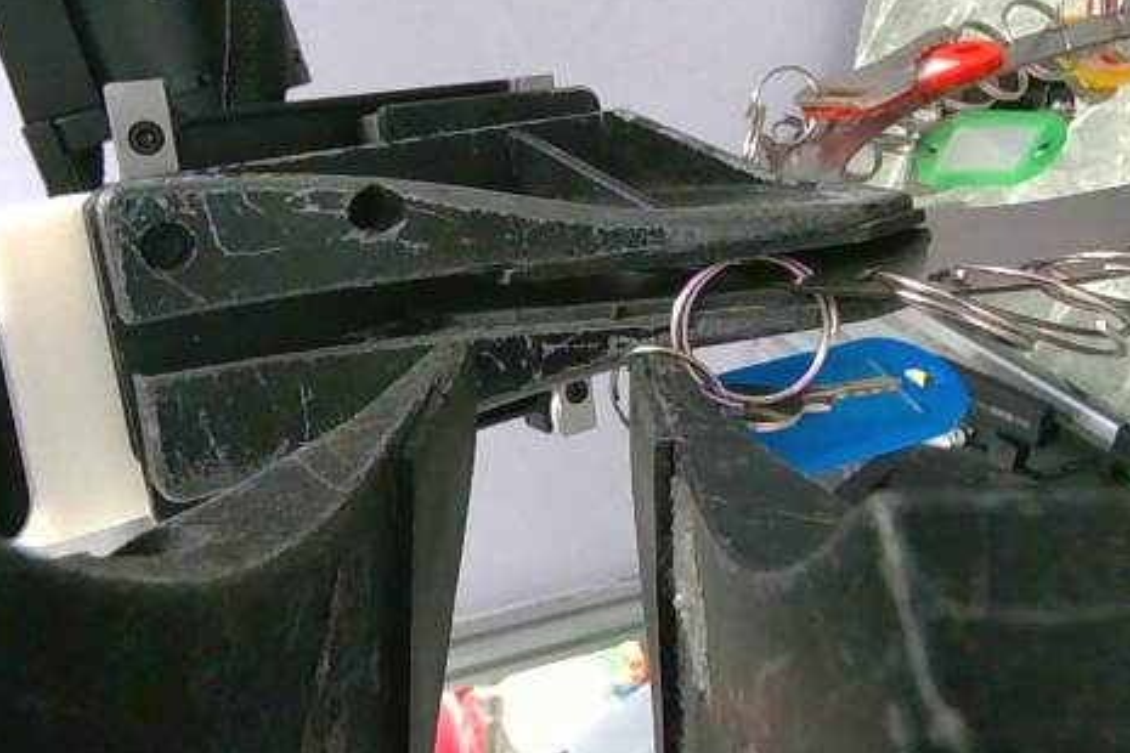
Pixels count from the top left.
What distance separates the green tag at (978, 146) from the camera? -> Depth: 0.213 metres.
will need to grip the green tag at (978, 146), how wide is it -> Maybe 0.017 metres.
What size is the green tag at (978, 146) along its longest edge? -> I'd say 0.034 metres.
